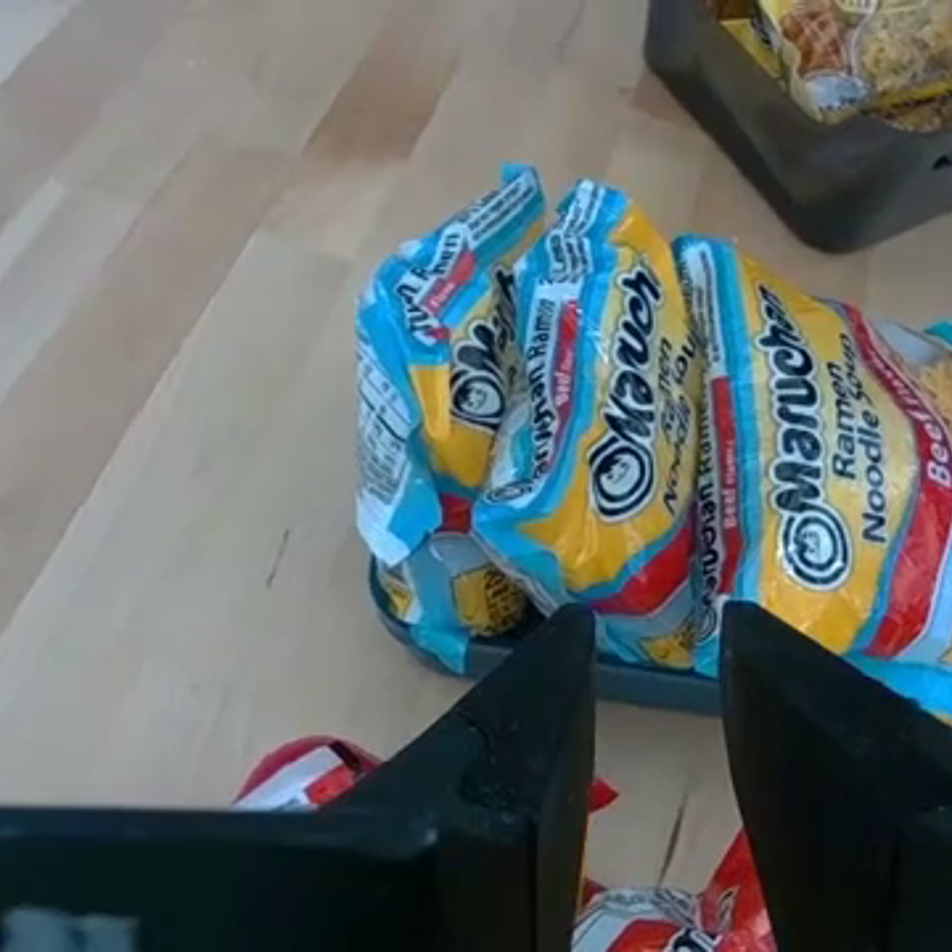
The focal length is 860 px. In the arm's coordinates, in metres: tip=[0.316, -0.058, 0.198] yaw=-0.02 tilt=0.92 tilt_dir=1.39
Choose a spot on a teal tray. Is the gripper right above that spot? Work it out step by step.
Teal tray: pixel (413, 614)
Spot straight below the gripper: (478, 862)
Gap right in the image ~ -0.029 m
Gap up in the image ~ 0.055 m
Image right, in the arm's axes = (cos(yaw), sin(yaw)) = (cos(-0.02), sin(-0.02)) = (1.000, -0.020)
Image up, in the arm's axes = (-sin(yaw), cos(yaw)) = (0.020, 1.000)
Move = gap right * image right + gap up * image up = -0.029 * (1.000, -0.020) + 0.055 * (0.020, 1.000) = (-0.028, 0.056) m
Goal = tip + move = (0.316, -0.058) + (-0.028, 0.056) = (0.288, -0.002) m
Distance to move = sqrt((-0.028)**2 + 0.056**2) = 0.063 m
Lined up (within 0.02 m)? 0.063 >= 0.02, so no
